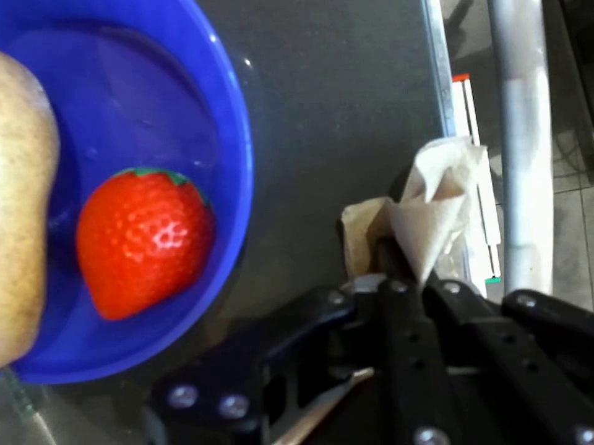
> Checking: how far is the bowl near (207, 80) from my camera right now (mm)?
approximately 152 mm
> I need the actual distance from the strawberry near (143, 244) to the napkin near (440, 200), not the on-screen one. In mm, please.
approximately 90 mm
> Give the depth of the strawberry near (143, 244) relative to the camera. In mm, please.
approximately 136 mm
